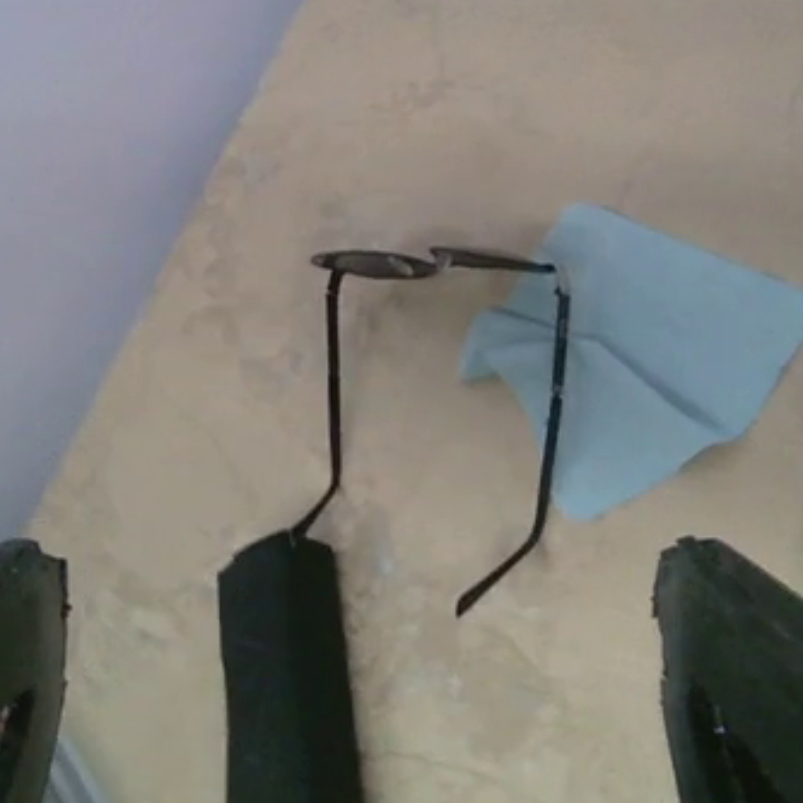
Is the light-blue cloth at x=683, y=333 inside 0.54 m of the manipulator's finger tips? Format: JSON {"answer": true}
